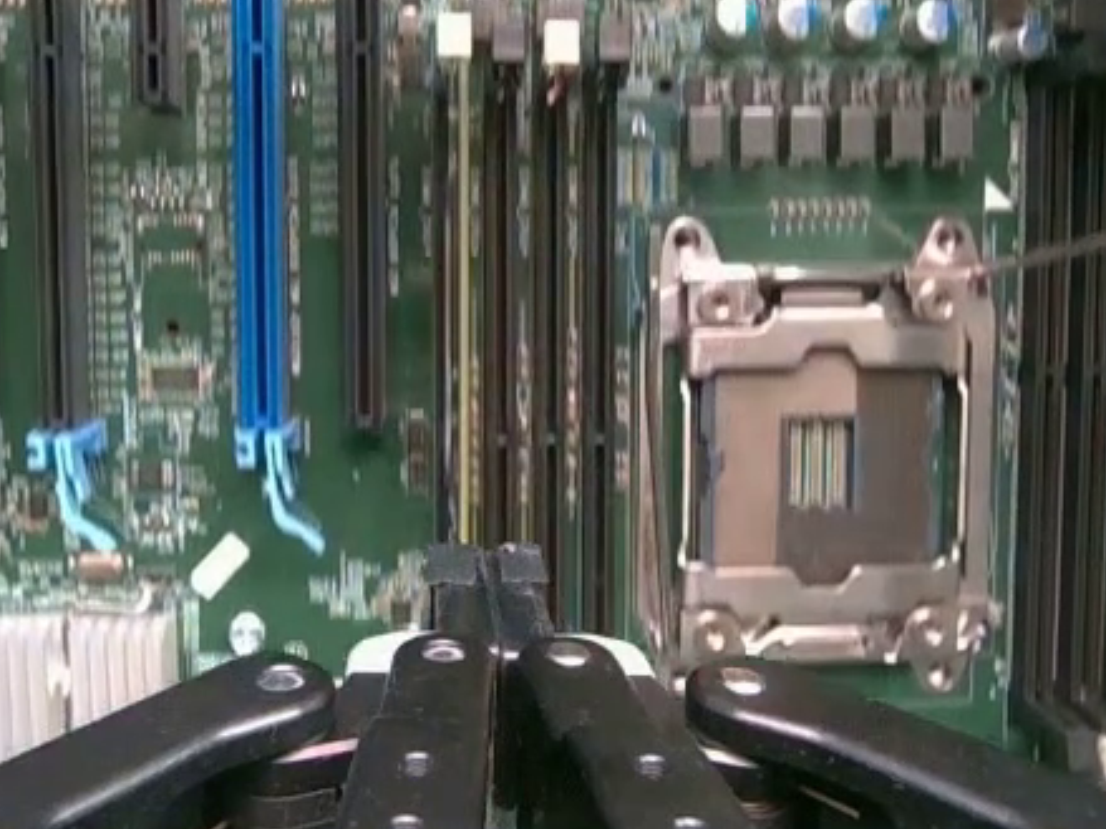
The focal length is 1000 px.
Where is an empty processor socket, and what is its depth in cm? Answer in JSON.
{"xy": [827, 447], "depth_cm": 21.0}
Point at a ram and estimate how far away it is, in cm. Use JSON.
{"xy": [462, 308], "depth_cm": 20.7}
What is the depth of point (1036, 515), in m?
0.211
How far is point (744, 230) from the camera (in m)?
0.209
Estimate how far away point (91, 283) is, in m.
0.207
